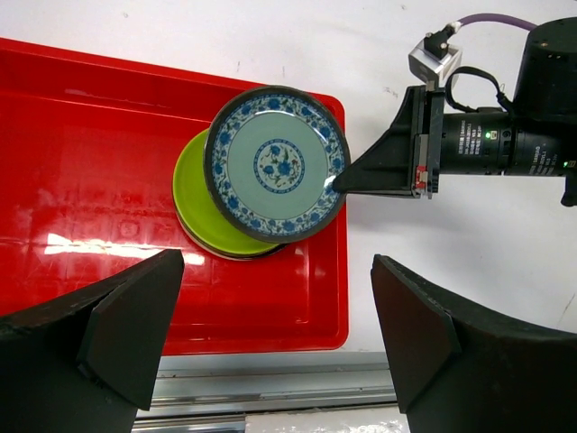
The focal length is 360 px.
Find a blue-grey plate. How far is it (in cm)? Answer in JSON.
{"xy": [277, 149], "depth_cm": 35.6}
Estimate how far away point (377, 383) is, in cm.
45.5
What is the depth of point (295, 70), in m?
0.499
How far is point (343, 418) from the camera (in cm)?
42.8
